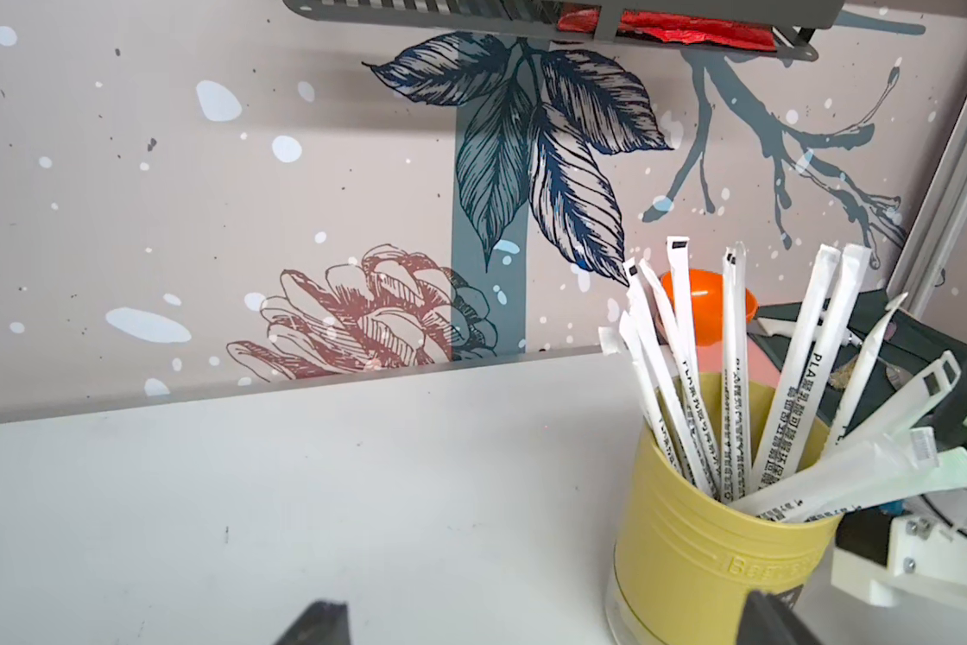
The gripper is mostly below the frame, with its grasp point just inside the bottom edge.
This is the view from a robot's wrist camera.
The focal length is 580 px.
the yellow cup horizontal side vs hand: Right
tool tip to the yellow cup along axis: 148 mm
